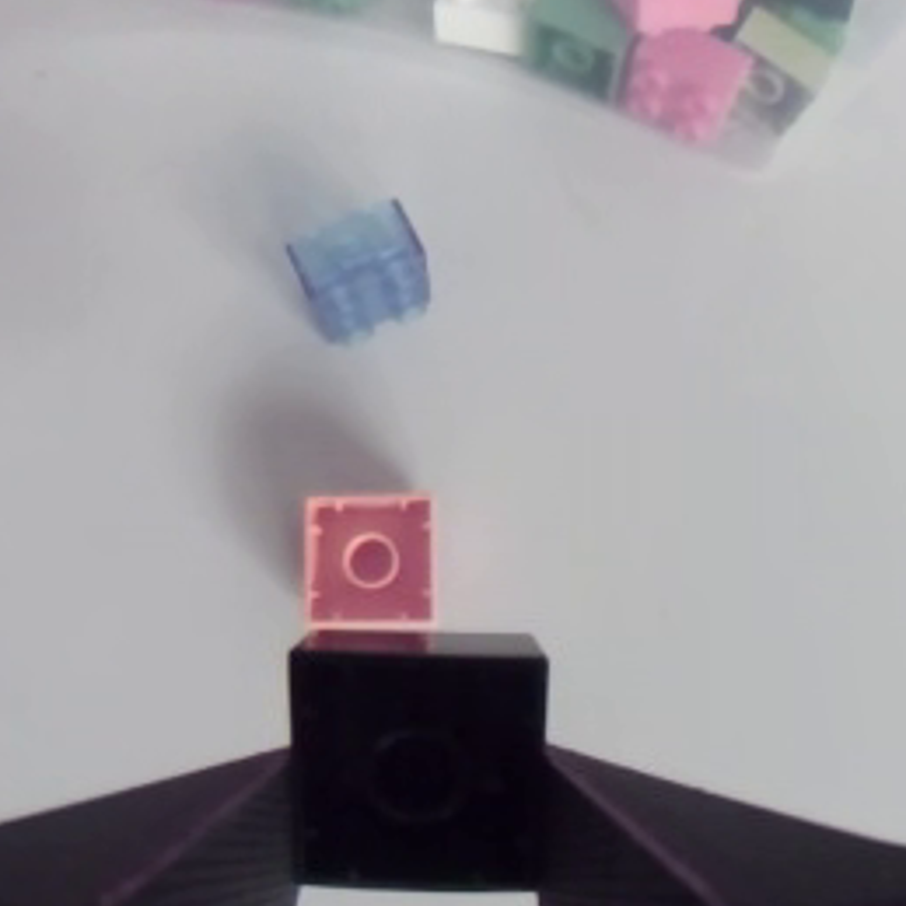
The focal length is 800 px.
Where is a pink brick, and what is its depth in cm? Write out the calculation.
Location: (369, 536)
Endpoints: (306, 561), (432, 561)
Size in pixels = 432 − 306 = 126 px
Real size ≈ 3.0 cm
Distance = focal length × real size ÷ size in pixels = 800 × 3.0 ÷ 126 = 19.0 cm
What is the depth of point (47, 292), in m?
0.225
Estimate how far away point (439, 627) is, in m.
0.209
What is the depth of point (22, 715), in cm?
21.2
